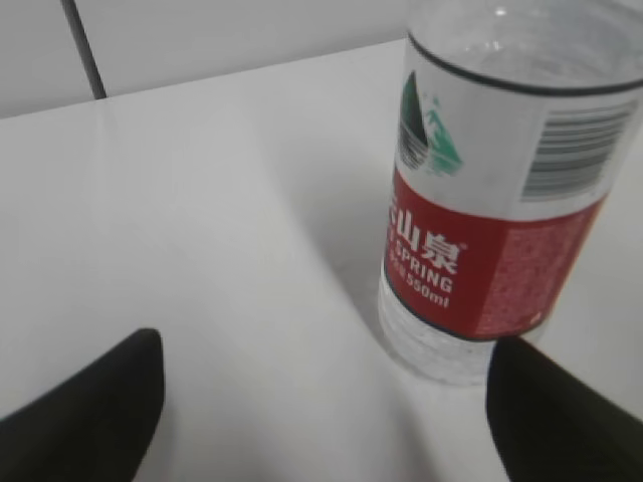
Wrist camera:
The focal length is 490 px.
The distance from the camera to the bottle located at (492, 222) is 4.9 in.
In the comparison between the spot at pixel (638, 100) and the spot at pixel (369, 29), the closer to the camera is the spot at pixel (638, 100).
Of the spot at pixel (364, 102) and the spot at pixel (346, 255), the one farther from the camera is the spot at pixel (364, 102).
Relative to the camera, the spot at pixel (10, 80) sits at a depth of 13.2 in.
